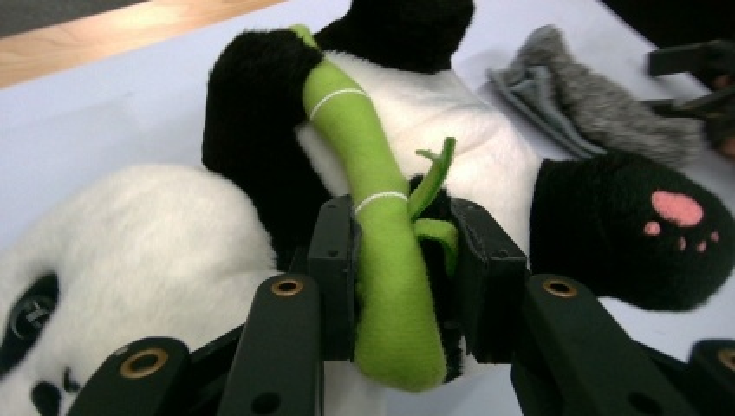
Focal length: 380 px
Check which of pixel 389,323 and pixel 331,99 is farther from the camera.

Pixel 331,99 is the more distant one.

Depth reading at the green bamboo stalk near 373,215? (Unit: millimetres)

Roughly 86 mm from the viewpoint.

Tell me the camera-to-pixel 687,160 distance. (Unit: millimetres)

That's 247 mm.

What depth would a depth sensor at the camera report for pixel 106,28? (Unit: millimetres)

Looks like 285 mm.

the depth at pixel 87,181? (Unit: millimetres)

I'd say 211 mm.

